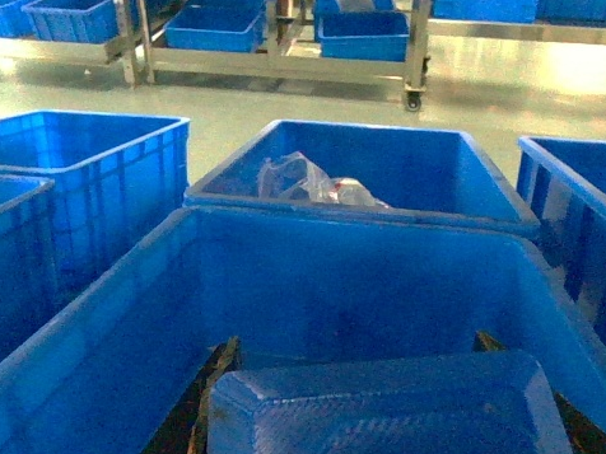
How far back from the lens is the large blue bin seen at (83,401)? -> It's 308 mm away.
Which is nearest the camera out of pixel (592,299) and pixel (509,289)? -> The nearer one is pixel (509,289).
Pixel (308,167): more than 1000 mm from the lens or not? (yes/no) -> No.
